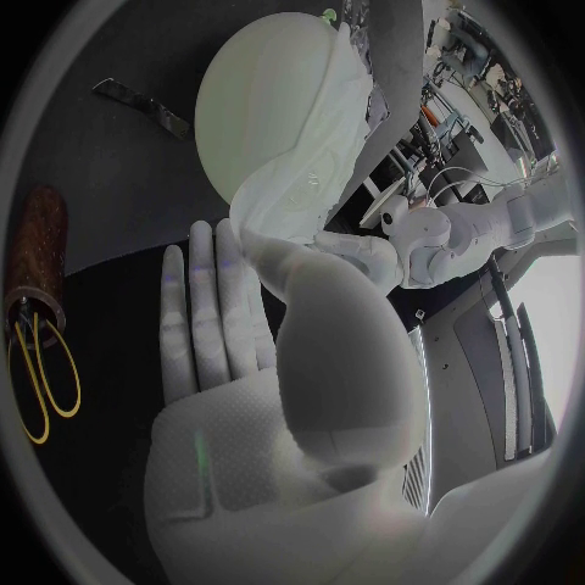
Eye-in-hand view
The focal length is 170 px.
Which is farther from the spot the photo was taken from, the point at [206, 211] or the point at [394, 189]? The point at [394, 189].
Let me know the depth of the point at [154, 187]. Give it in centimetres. 15.6 centimetres.
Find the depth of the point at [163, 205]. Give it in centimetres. 18.4 centimetres.
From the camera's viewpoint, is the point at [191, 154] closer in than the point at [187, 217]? Yes.
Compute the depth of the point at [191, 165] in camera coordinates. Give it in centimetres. 17.6 centimetres.
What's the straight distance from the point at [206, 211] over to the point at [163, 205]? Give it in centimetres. 7.6 centimetres.
